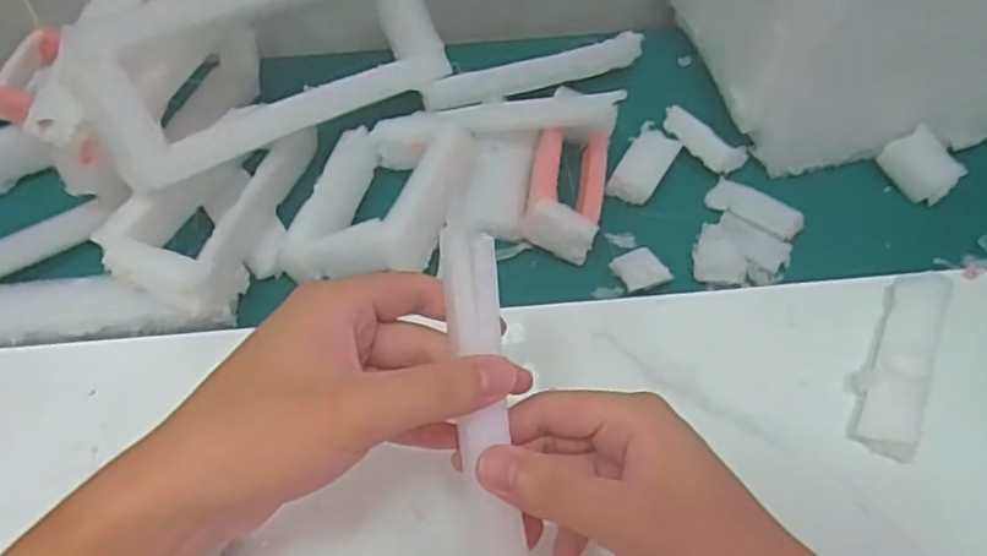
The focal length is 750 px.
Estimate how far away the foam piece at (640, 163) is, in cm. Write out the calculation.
Edge pixels: (663, 133), (621, 199)
Physical size ≈ 5.4 cm
Size in pixels = sqrt((663 - 621)^2 + (199 - 133)^2) = 78 px
Distance = focal length * physical size / size in pixels = 750 * 5.4 / 78 = 51.9 cm
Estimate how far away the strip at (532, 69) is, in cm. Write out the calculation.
Edge pixels: (424, 100), (642, 45)
Physical size ≈ 16.6 cm
Size in pixels = sqrt((642 - 424)^2 + (100 - 45)^2) = 225 px
Distance = focal length * physical size / size in pixels = 750 * 16.6 / 225 = 55.3 cm
